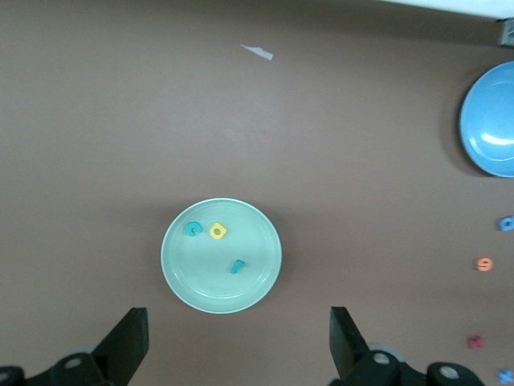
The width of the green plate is 0.196m.
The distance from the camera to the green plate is 0.533m.
